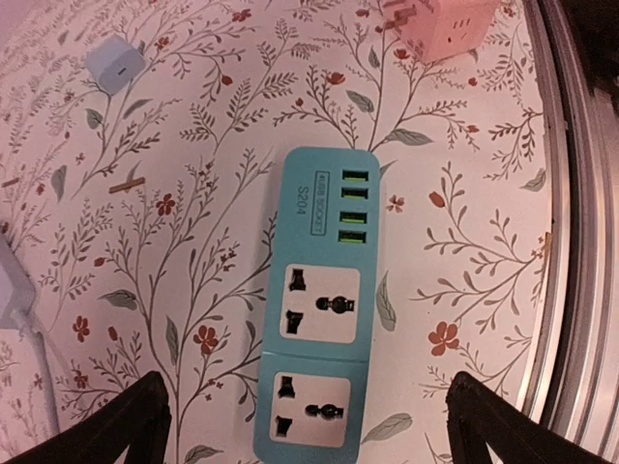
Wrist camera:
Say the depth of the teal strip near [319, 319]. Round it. approximately 0.14 m
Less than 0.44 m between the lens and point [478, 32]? yes
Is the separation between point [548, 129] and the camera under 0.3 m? yes
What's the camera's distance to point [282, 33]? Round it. approximately 0.23 m
